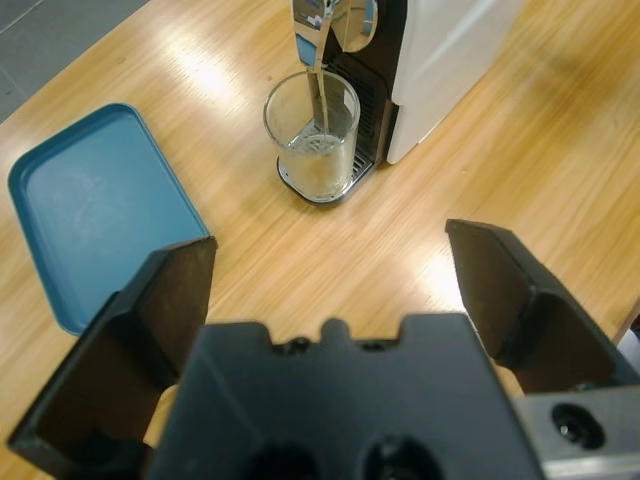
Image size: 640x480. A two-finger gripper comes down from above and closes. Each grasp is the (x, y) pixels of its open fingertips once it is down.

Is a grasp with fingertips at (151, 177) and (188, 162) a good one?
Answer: Yes

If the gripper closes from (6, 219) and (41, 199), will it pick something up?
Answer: Yes

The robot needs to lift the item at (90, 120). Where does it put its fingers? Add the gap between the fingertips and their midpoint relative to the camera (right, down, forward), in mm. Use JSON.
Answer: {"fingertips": [[17, 239], [42, 219]], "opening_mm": 36, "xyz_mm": [-335, -34, 328]}

